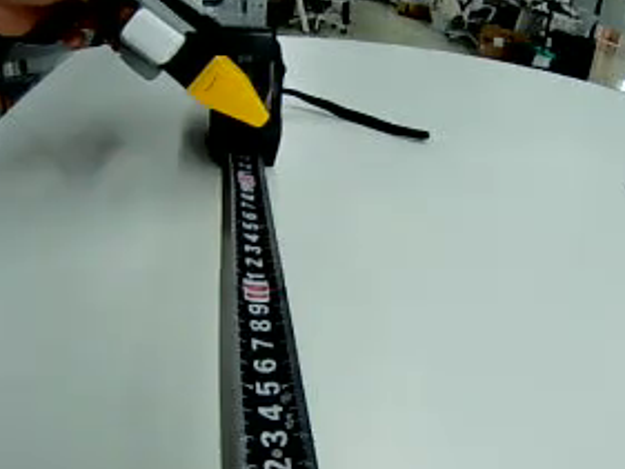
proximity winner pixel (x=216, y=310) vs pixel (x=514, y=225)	pixel (x=216, y=310)
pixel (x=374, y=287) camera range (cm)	21.7
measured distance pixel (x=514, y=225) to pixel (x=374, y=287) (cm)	12.2
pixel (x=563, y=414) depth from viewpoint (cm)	16.4
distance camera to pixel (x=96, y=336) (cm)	17.5
